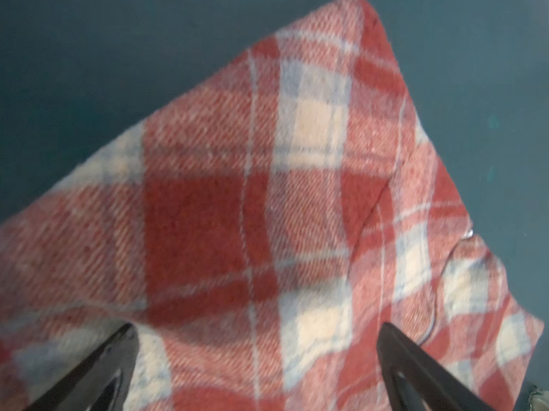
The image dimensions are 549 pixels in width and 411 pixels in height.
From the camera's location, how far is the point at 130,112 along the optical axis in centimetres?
8.9

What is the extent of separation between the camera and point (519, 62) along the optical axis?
23.5 centimetres

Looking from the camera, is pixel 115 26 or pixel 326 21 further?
pixel 326 21

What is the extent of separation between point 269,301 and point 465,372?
0.216m

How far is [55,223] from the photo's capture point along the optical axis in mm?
74

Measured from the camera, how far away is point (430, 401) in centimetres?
7.2

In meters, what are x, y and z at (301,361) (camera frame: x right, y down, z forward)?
(0.012, 0.071, 0.120)

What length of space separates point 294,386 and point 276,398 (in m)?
0.010

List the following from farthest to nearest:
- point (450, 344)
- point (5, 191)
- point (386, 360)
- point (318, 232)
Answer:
point (450, 344) → point (318, 232) → point (386, 360) → point (5, 191)

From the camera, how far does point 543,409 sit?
0.329m

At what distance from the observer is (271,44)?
10.4cm

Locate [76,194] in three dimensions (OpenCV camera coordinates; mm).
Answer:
(-67, -3, 77)

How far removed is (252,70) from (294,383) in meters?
0.137

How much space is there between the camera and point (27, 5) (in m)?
0.072

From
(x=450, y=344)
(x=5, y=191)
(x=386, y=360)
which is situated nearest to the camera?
(x=5, y=191)

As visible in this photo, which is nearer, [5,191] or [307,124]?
[5,191]

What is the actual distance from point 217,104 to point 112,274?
7.1 centimetres

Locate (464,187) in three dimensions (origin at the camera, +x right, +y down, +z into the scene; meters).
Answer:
(0.152, -0.014, 0.207)

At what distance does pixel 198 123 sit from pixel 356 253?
0.098m

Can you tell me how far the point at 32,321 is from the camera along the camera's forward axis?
74mm

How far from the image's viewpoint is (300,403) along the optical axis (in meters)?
0.127

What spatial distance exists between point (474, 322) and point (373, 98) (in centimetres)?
19.9

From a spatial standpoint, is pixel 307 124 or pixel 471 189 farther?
pixel 471 189
